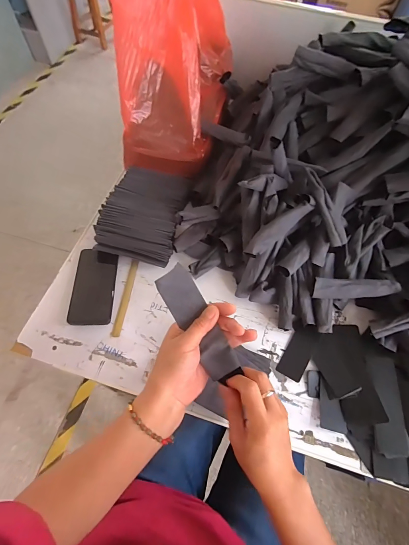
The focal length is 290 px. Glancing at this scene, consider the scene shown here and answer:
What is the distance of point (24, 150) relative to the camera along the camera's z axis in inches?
71.37

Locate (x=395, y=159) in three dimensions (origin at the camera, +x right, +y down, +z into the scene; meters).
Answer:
(0.332, -0.197, 0.511)

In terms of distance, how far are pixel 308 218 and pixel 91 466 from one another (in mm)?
534

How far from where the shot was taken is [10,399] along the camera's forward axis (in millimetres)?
1181

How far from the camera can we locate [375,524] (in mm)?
1036

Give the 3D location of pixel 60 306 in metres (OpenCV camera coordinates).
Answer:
(-0.275, 0.066, 0.559)

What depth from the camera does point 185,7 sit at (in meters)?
0.550

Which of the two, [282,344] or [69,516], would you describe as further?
[282,344]

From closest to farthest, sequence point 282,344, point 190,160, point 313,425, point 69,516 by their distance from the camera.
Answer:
1. point 69,516
2. point 313,425
3. point 282,344
4. point 190,160

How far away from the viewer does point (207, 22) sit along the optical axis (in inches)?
25.09

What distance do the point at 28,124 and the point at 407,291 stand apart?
230.6cm

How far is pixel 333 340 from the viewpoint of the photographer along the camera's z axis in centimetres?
55.0

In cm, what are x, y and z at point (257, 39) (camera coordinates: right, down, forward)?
(14.8, -64.8, 81.6)

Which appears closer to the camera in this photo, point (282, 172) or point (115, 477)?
point (115, 477)

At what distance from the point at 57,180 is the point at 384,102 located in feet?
5.692

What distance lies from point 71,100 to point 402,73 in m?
2.263

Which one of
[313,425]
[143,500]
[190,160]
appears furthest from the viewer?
[190,160]

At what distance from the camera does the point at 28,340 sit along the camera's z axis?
531 millimetres

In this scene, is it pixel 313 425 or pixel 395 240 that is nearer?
pixel 313 425

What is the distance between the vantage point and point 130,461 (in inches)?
12.54

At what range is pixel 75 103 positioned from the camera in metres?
2.101

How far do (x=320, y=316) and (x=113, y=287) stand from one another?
15.74 inches

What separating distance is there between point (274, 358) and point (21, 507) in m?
0.406
